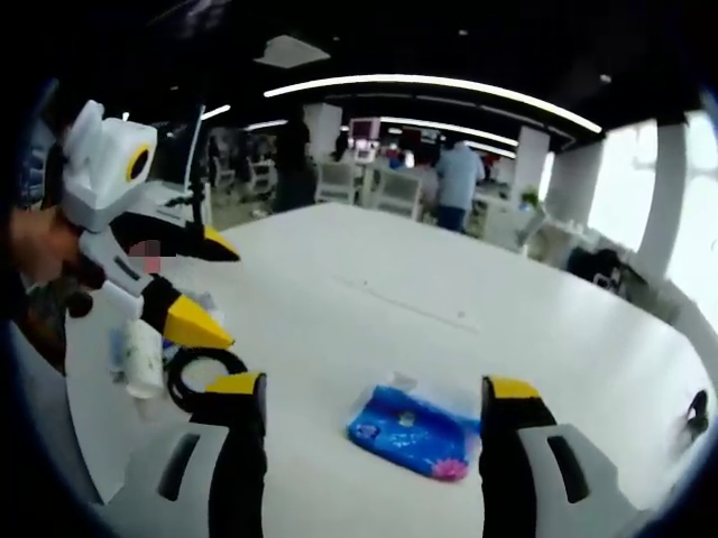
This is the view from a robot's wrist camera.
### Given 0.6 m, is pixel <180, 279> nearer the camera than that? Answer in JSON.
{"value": true}

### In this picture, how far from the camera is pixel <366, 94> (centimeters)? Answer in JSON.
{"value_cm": 430.4}

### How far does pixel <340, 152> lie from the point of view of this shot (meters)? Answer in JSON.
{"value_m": 2.792}

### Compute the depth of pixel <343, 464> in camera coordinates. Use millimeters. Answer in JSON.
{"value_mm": 172}

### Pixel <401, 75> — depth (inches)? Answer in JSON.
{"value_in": 113.9}

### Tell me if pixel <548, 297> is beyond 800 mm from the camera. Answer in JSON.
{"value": false}

